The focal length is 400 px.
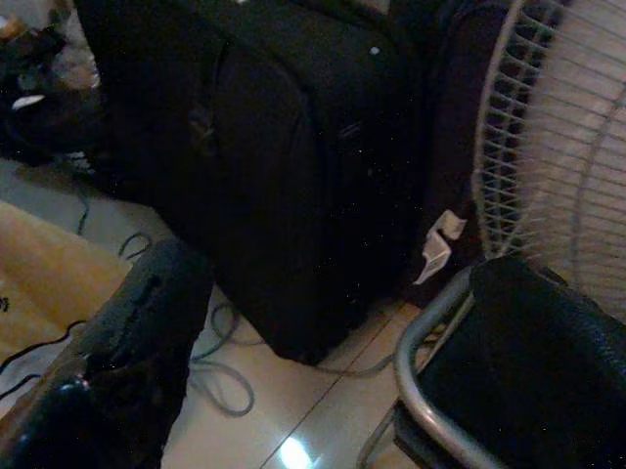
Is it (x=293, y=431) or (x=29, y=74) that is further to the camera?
(x=29, y=74)

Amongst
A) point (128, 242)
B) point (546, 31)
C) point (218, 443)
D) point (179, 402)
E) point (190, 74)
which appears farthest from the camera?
point (128, 242)

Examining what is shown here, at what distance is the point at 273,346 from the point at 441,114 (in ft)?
1.657

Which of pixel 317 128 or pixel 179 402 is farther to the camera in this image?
pixel 317 128

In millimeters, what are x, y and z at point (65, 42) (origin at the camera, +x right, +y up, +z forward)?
(-661, 498, 1050)

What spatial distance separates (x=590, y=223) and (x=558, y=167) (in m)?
0.038

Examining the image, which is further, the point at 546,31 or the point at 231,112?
the point at 231,112

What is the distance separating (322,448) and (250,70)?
63.1 centimetres

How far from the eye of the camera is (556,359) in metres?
0.072

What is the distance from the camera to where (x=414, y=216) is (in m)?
0.683

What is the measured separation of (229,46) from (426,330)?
37.6cm

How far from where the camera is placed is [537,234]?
0.267 metres

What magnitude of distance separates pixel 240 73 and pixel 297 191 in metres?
0.145

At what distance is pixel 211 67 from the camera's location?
476 mm

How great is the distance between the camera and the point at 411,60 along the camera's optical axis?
0.488m

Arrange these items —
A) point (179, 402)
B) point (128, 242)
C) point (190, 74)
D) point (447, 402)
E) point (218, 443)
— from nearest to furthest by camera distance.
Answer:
point (179, 402) < point (447, 402) < point (190, 74) < point (218, 443) < point (128, 242)

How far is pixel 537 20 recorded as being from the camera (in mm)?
229

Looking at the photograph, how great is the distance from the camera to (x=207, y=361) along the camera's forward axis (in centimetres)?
81.0

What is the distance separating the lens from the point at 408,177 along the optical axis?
0.595 metres

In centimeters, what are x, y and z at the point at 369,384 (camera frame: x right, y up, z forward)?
(11.0, -30.7, 78.5)

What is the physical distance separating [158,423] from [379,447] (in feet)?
2.394

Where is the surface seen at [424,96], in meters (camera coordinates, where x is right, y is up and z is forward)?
(0.149, 0.179, 0.529)

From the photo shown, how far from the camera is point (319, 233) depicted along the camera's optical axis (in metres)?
0.501
